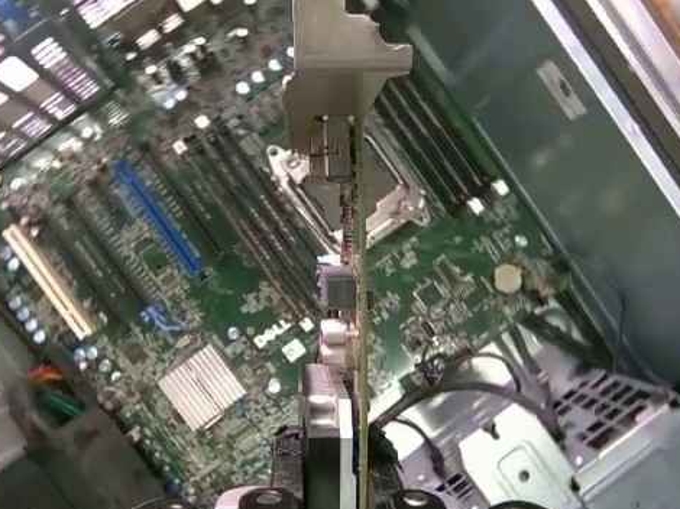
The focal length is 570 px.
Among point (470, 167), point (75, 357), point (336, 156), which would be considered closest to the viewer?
point (336, 156)

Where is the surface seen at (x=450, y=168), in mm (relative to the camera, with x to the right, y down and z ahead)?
(74, -58, 392)

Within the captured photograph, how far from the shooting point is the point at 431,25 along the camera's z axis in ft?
1.200

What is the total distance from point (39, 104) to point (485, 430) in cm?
31.8

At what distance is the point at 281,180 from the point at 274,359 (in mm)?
120

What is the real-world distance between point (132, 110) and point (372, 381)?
9.55 inches

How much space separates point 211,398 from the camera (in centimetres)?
36.8

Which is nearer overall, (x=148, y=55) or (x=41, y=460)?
(x=41, y=460)

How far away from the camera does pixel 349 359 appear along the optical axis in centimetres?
14.7

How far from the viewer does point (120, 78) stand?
0.375 m

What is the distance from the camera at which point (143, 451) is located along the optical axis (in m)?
0.369

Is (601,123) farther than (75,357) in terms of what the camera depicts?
No

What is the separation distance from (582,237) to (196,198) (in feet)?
0.811

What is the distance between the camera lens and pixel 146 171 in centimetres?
37.4

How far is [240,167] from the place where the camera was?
0.380 m

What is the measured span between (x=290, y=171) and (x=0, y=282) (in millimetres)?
207

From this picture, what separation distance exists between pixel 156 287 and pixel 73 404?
0.090m

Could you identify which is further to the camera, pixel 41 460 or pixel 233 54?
pixel 233 54

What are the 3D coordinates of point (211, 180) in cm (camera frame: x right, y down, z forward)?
(-8.5, -4.9, 37.7)

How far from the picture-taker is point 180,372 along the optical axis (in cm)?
36.5

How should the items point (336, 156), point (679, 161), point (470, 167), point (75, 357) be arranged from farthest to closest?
point (470, 167) → point (75, 357) → point (679, 161) → point (336, 156)

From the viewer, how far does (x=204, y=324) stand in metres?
0.375

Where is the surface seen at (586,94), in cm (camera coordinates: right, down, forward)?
(10.7, -6.9, 25.8)
